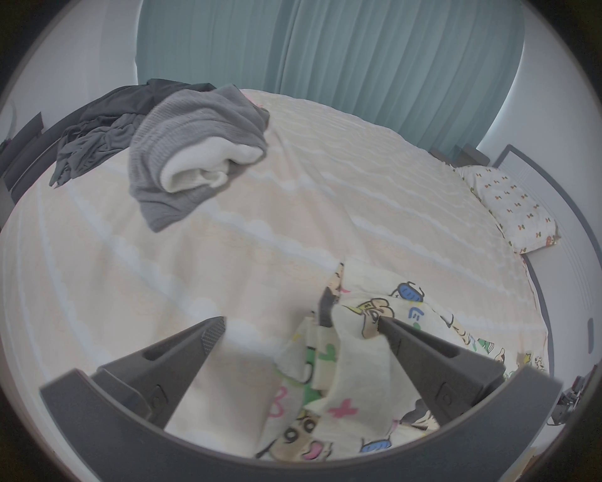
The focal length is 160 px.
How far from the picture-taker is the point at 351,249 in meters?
0.131

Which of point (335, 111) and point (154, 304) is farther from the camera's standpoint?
point (335, 111)

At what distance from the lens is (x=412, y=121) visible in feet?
2.988

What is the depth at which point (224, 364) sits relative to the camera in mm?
72

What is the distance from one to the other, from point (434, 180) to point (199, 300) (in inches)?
23.61

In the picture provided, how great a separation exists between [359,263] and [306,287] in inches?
1.84

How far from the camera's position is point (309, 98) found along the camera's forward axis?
0.966m

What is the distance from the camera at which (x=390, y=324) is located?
0.261 ft

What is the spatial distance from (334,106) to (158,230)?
4.502 feet

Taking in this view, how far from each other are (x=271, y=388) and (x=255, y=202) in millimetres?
146

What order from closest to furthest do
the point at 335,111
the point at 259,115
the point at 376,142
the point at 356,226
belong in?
1. the point at 356,226
2. the point at 259,115
3. the point at 376,142
4. the point at 335,111

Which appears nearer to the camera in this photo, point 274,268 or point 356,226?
point 274,268

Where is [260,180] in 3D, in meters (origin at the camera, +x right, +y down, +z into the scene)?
(-0.045, -0.068, 0.172)

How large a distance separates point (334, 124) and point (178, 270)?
0.597 meters

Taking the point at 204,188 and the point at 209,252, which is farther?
the point at 204,188

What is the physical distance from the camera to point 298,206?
0.151m

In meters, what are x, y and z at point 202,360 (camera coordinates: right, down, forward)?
(-0.048, 0.059, 0.062)

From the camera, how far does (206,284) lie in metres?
0.096

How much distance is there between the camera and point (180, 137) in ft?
0.339

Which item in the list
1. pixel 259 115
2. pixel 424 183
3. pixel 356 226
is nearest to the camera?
pixel 356 226

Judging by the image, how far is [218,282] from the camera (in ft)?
0.323

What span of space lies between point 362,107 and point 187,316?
144.2 cm

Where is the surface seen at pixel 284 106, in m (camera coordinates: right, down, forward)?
(-0.061, -0.532, 0.527)
